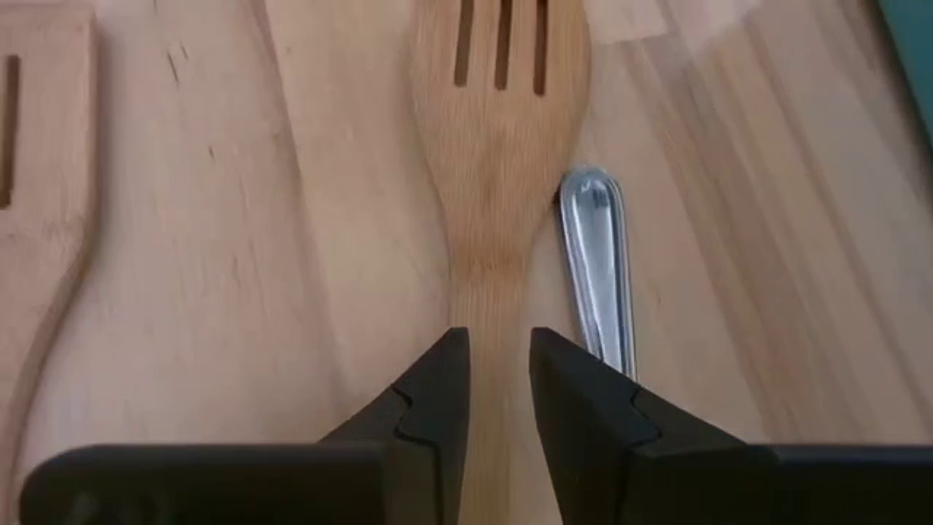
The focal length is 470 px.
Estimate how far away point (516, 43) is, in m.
0.15
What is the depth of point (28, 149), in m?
0.13
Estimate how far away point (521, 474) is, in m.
0.12
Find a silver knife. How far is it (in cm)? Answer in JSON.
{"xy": [598, 277], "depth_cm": 13.7}
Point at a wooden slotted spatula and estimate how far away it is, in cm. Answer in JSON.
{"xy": [500, 161], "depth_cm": 14.0}
